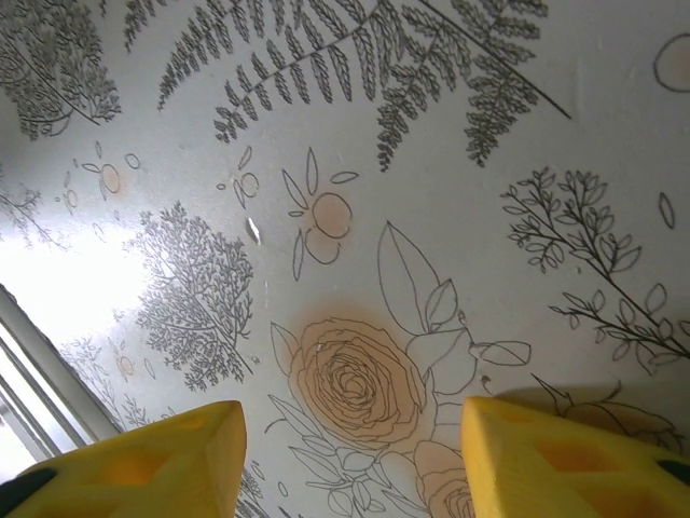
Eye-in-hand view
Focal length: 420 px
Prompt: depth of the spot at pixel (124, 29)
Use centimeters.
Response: 11.2

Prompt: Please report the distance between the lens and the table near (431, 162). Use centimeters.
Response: 8.2

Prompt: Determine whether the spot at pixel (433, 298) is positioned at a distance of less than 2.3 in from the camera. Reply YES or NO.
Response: NO

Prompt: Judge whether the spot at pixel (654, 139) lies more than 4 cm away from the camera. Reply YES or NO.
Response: YES

